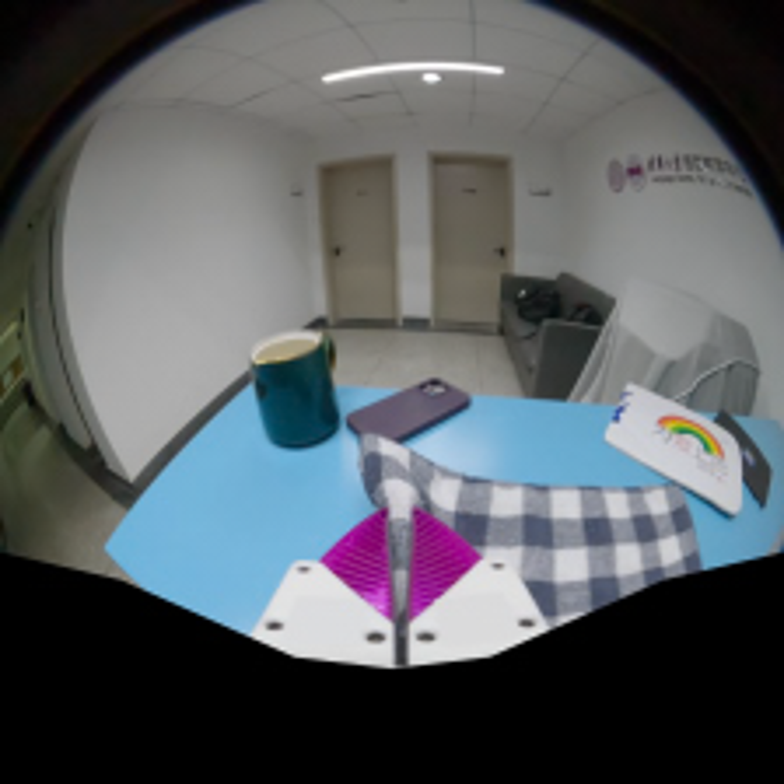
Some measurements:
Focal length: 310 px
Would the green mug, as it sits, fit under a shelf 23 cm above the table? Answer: Yes.
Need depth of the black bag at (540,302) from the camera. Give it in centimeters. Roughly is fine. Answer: Roughly 233 cm.
